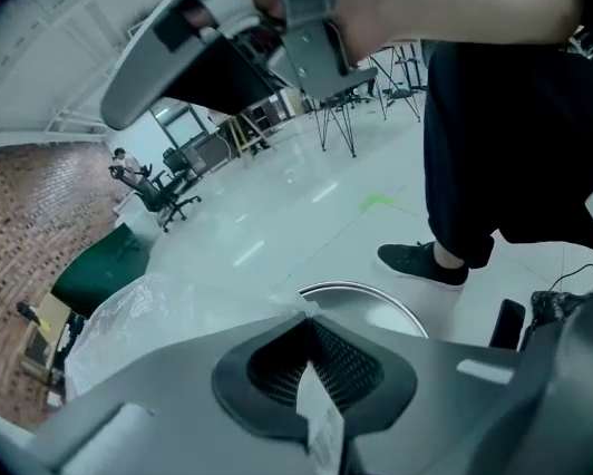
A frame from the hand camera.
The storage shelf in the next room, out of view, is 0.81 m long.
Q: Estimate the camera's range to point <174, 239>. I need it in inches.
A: Roughly 64.8 inches from the viewpoint.
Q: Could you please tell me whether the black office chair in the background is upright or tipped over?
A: Upright
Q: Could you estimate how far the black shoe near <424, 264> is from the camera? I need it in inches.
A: Somewhere near 14.7 inches.
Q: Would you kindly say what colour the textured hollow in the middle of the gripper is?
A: Black
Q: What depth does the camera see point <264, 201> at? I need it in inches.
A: About 48.2 inches.
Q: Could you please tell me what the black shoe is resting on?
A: The pale, shiny floor
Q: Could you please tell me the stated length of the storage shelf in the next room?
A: 0.81 m
